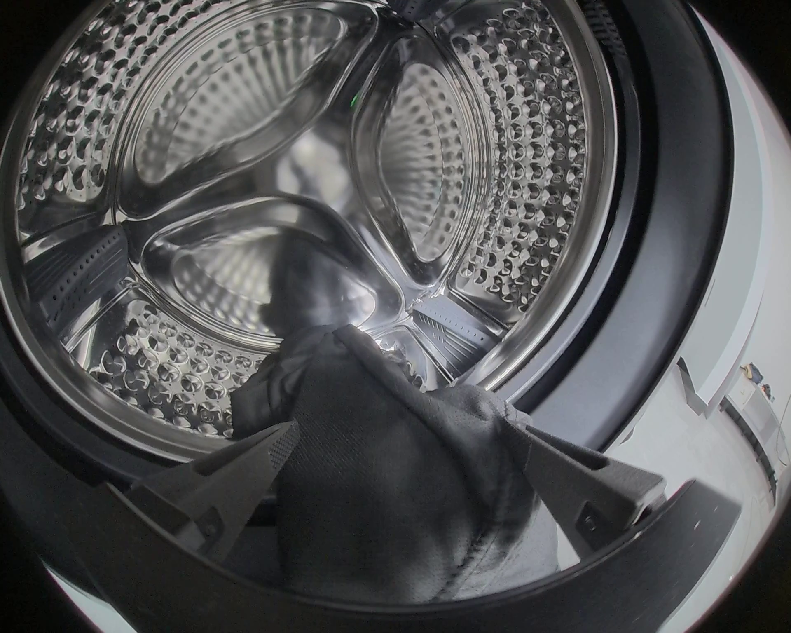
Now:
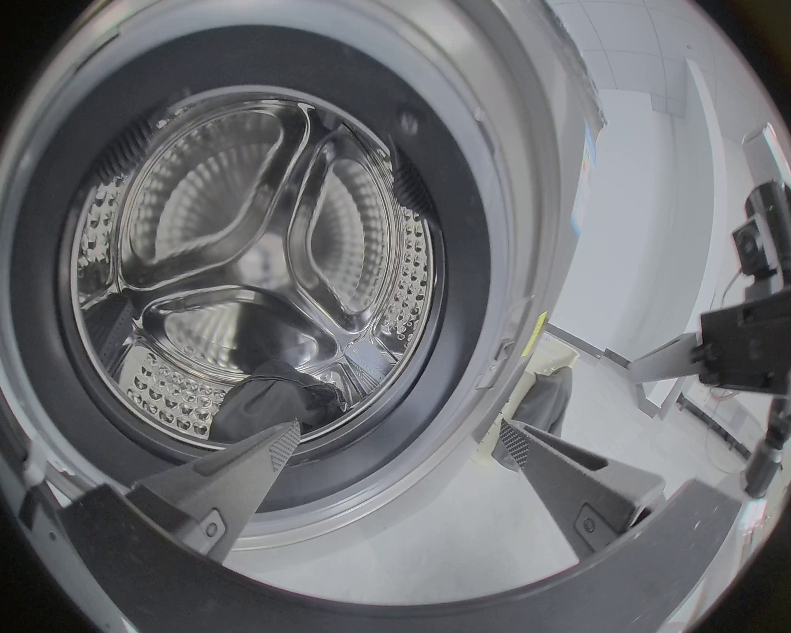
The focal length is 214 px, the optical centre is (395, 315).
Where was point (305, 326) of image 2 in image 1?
[362, 272]
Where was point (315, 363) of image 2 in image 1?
[372, 325]
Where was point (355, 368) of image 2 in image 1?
[433, 334]
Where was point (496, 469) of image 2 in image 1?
hidden
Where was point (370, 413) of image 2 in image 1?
[505, 388]
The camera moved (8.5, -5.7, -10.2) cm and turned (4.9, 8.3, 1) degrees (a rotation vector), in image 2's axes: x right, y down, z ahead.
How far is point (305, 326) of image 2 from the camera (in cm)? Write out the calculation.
Match in image 1: (362, 272)
Lens distortion: small
Corrected for the turn = (362, 272) rotated by (-4.9, -8.3, -1) degrees = (329, 291)
Parallax in y = 291 - 326 = -35 px
Pixels from centre = 291 - 315 = -24 px
Depth = (focal length * move down - pixels from centre * move ahead) / parallax = (214 * (-5.7) - (-24) * (-10.2)) / (-35) = (-1219.8 - 244.8) / (-35) = -1464.6 / (-35) = 41.8 cm
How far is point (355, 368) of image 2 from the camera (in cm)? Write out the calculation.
Match in image 1: (433, 334)
Lens distortion: small
Corrected for the turn = (433, 334) rotated by (-4.9, -8.3, -1) degrees = (402, 352)
Parallax in x = 402 - 355 = 47 px
Pixels from centre = 402 - 395 = 7 px
Depth = (focal length * move right - pixels from centre * move ahead) / parallax = (214 * 8.5 - 7 * (-10.2)) / 47 = (1819 - (-71.4)) / 47 = 1890.4 / 47 = 40.2 cm
